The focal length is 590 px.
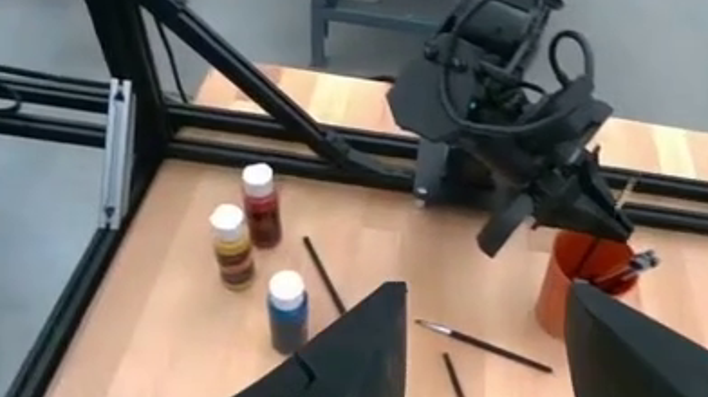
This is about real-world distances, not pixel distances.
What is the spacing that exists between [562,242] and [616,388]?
0.481m

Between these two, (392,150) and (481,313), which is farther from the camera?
(392,150)

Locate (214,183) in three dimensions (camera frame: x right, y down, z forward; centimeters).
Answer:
(-15.4, -1.7, 68.9)

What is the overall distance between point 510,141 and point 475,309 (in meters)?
0.205

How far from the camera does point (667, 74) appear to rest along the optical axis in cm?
226.5

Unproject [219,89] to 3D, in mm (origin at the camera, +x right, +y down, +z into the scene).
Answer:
(-170, -141, 790)

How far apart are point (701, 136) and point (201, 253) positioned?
2.210 feet

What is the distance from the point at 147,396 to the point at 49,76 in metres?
0.435

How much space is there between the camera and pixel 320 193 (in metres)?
0.684

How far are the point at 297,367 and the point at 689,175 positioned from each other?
780 mm

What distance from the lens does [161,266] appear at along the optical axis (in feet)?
2.024

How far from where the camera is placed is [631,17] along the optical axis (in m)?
2.527

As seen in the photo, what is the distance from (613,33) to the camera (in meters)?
2.438

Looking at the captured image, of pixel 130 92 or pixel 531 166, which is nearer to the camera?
pixel 531 166

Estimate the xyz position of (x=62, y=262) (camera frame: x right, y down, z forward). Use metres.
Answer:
(-0.728, 0.163, 1.591)

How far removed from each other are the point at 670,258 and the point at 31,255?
1.525 m

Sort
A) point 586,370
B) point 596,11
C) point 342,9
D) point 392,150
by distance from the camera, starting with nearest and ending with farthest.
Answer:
point 586,370 → point 392,150 → point 342,9 → point 596,11

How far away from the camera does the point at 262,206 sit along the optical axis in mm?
583

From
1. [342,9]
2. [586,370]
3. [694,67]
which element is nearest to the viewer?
[586,370]

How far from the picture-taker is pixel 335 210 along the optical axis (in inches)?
26.32

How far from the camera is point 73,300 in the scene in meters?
0.586

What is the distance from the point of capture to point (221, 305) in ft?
1.932
